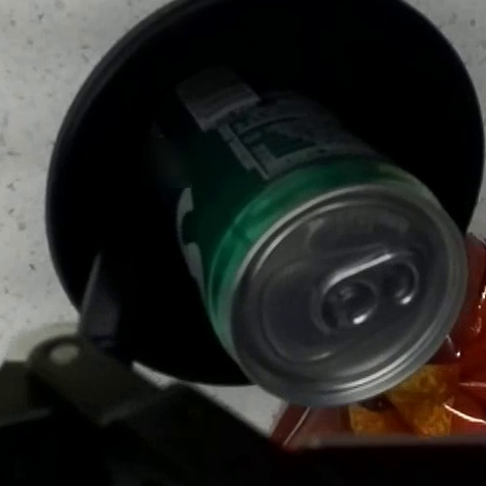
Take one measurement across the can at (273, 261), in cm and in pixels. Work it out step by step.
Real size ≈ 5.1 cm
Edge pixels: (217, 335), (364, 144)
Size in pixels = √((364 − 217)² + (335 − 144)²) = 241 px
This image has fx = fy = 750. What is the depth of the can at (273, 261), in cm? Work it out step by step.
Distance from the camera = focal length × real size ÷ size in pixels = 750 × 5.1 ÷ 241 = 15.9 cm
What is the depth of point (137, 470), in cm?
9.3
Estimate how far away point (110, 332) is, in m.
0.127
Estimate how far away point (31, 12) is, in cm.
22.8
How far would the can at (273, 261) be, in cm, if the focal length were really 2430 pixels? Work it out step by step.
Distance from the camera = focal length × real size ÷ size in pixels = 2430 × 5.1 ÷ 241 = 51.4 cm
